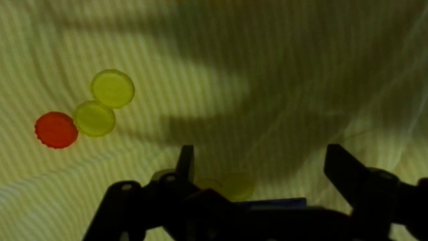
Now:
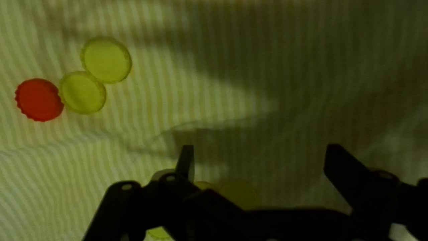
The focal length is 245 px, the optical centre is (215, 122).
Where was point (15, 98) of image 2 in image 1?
[35, 131]
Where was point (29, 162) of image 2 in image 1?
[51, 185]
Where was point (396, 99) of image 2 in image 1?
[352, 91]
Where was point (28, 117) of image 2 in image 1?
[48, 146]
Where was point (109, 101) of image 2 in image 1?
[118, 123]
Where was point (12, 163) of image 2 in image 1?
[36, 189]
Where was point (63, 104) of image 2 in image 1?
[77, 131]
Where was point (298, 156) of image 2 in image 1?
[282, 146]
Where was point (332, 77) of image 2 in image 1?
[301, 80]
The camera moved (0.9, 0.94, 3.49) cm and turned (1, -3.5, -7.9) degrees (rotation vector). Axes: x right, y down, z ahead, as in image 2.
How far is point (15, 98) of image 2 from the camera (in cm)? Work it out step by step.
Same point in image 1: (35, 131)
Lens distortion: small
Corrected for the turn = (35, 131) rotated by (-1, 3.5, 7.9) degrees = (57, 112)
Parallax in x = 57 - 15 = 42 px
Pixels from centre = 57 - 215 = -158 px
Depth = (focal length · move right - pixels from centre · move ahead) / parallax = (245 · 0.9 - (-158) · 3.49) / 42 = (220.5 - (-551.42)) / 42 = 771.92 / 42 = 18.4 cm
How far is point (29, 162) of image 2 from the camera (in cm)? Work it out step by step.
Same point in image 1: (51, 185)
Lens distortion: small
Corrected for the turn = (51, 185) rotated by (-1, 3.5, 7.9) degrees = (64, 166)
Parallax in x = 64 - 29 = 35 px
Pixels from centre = 64 - 215 = -151 px
Depth = (focal length · move right - pixels from centre · move ahead) / parallax = (245 · 0.9 - (-151) · 3.49) / 35 = (220.5 - (-526.99)) / 35 = 747.49 / 35 = 21.4 cm
